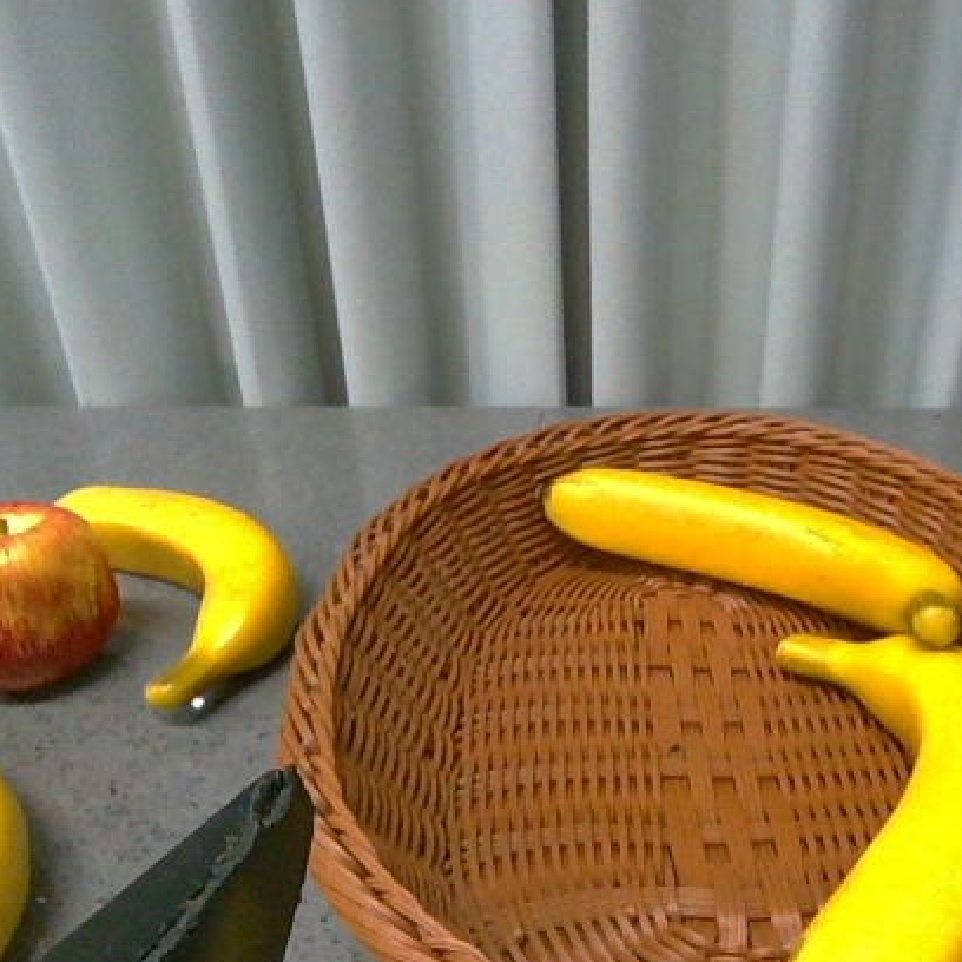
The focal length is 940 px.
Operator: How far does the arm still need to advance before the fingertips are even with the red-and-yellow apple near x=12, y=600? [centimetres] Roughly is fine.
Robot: 21 centimetres
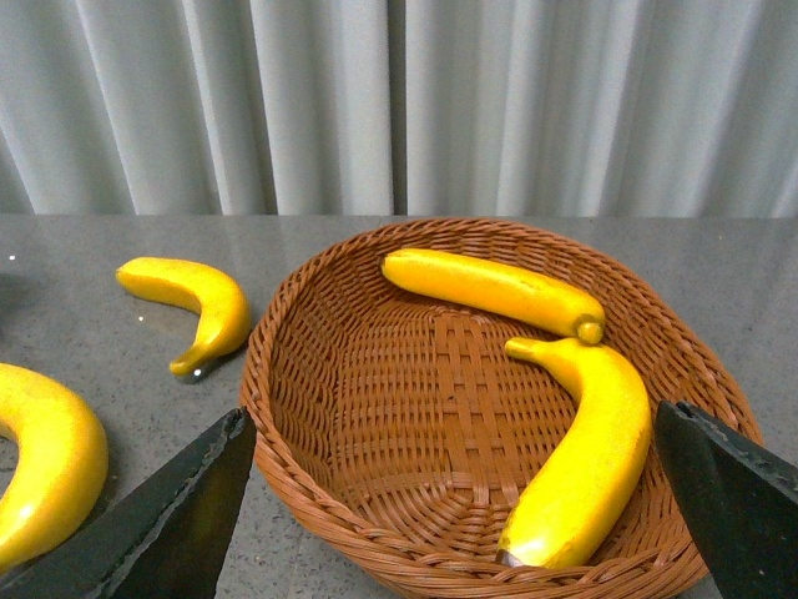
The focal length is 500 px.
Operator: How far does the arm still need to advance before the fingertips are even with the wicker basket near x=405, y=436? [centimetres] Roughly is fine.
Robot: 14 centimetres
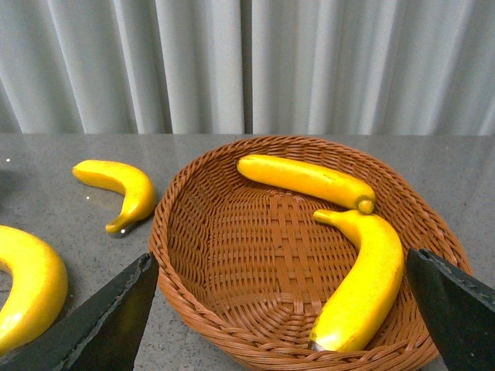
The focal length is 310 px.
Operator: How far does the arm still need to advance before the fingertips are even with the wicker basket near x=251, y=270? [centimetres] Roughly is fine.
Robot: 14 centimetres
